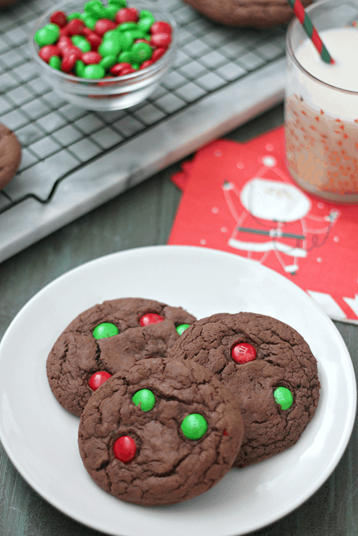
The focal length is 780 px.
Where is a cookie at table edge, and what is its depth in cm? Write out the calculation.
Position in the image: (160, 433)
Opposite edges: (80, 454), (239, 410)
Size in pixels = sqrt((239 - 80)^2 + (454 - 410)^2) = 165 px
Physical size ≈ 8.0 cm
Depth = focal length * physical size / size in pixels = 780 * 8.0 / 165 = 37.8 cm
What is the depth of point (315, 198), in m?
0.54
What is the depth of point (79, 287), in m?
0.46
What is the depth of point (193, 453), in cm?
37.1
